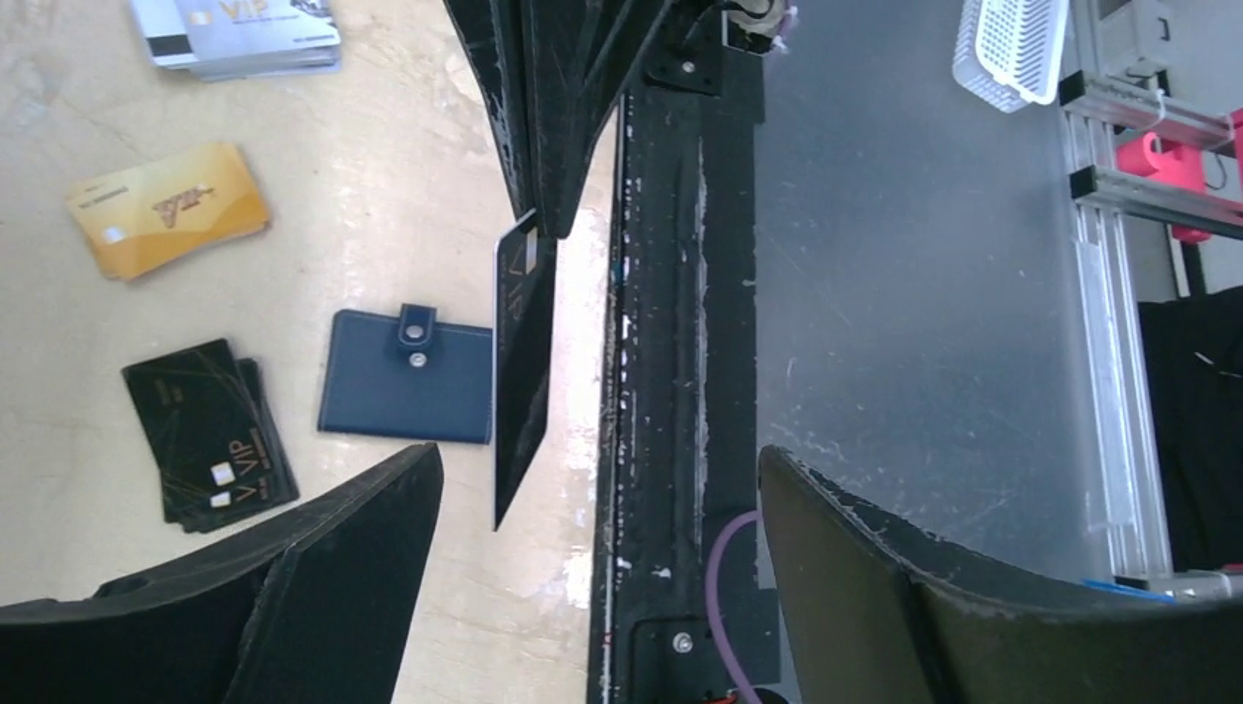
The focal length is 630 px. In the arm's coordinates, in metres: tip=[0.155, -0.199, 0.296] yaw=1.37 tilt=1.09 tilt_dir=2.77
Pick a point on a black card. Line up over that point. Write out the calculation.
Black card: pixel (188, 389)
Going straight down, the gripper lands at: (477, 483)
Error right in the image ≈ -0.167 m
Error up in the image ≈ 0.049 m
Image right, in the arm's axes = (cos(yaw), sin(yaw)) = (cos(1.37), sin(1.37)) = (0.199, 0.980)
Image up, in the arm's axes = (-sin(yaw), cos(yaw)) = (-0.980, 0.199)
Move = error right * image right + error up * image up = -0.167 * (0.199, 0.980) + 0.049 * (-0.980, 0.199) = (-0.081, -0.154) m
Goal = tip + move = (0.155, -0.199) + (-0.081, -0.154) = (0.074, -0.353) m
Length of the move = sqrt((-0.081)^2 + (-0.154)^2) = 0.174 m
Already lined up (within 0.02 m)? 0.174 >= 0.02, so no
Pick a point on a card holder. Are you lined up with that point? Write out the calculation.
Card holder: pixel (408, 380)
Going straight down, the gripper lands at: (477, 483)
Error right in the image ≈ -0.048 m
Error up in the image ≈ 0.063 m
Image right, in the arm's axes = (cos(yaw), sin(yaw)) = (cos(1.37), sin(1.37)) = (0.199, 0.980)
Image up, in the arm's axes = (-sin(yaw), cos(yaw)) = (-0.980, 0.199)
Move = error right * image right + error up * image up = -0.048 * (0.199, 0.980) + 0.063 * (-0.980, 0.199) = (-0.071, -0.035) m
Goal = tip + move = (0.155, -0.199) + (-0.071, -0.035) = (0.084, -0.234) m
Length of the move = sqrt((-0.071)^2 + (-0.035)^2) = 0.079 m
Lined up (within 0.02 m)? 0.079 >= 0.02, so no
